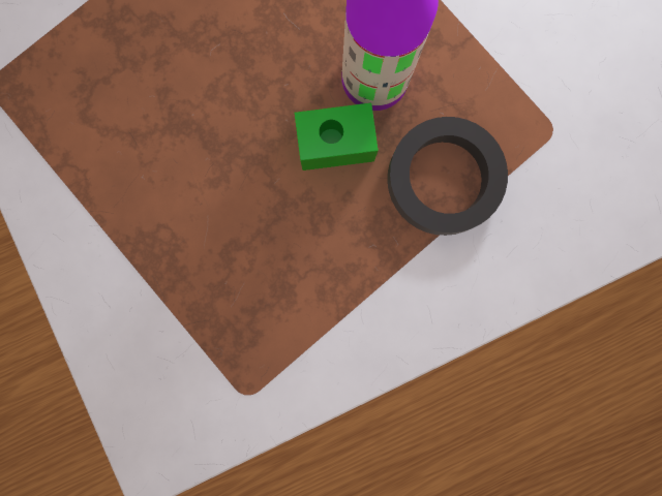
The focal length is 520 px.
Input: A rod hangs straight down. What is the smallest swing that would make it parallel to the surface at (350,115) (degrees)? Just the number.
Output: 90
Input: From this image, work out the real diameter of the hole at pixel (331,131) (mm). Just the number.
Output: 23
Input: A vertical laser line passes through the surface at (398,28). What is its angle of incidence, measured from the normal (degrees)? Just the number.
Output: 63
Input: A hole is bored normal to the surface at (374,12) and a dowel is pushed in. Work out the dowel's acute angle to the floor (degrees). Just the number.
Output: 27
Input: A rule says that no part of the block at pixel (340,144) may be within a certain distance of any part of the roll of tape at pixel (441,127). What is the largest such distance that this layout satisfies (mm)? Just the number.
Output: 15
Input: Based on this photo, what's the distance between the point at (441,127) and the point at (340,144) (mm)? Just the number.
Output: 101
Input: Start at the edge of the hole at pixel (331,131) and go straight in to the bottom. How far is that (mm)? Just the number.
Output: 29
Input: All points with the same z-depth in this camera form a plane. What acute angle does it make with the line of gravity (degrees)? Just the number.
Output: 86
